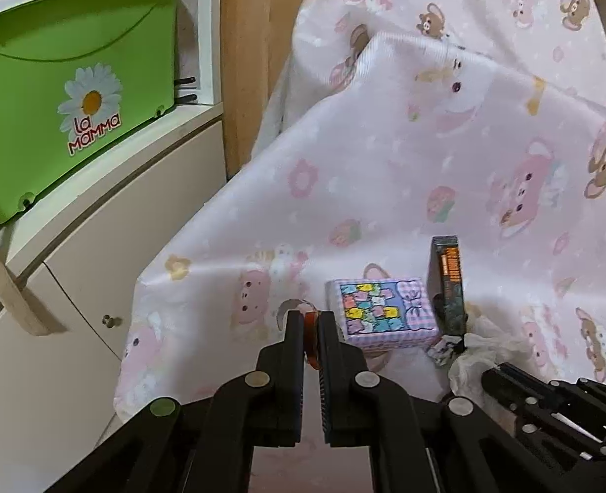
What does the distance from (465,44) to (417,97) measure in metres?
0.227

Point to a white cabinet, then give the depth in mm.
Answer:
(61, 267), 298 mm

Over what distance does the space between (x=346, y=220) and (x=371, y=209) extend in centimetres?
2.1

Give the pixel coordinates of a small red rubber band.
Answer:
(310, 341)

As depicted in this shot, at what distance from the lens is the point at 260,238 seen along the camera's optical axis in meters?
0.238

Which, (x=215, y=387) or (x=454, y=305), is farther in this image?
(x=454, y=305)

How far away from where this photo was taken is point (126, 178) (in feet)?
1.251

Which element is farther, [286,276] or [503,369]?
[286,276]

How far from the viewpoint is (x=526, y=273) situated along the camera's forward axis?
9.77 inches

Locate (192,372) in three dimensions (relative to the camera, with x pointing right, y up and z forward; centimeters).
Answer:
(-7.8, -8.9, 19.2)

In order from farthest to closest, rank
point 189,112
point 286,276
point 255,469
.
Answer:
point 189,112 > point 286,276 > point 255,469

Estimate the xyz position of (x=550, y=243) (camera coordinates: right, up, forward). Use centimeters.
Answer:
(24.3, 0.1, 22.5)

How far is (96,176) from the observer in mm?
333

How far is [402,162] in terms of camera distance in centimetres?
20.7

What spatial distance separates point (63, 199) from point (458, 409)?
1.407 ft

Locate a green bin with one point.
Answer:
[46, 109]

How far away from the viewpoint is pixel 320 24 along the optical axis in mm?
225

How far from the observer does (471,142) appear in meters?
0.191

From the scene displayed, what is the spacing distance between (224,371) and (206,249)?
0.324ft

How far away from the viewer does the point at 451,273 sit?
230 millimetres
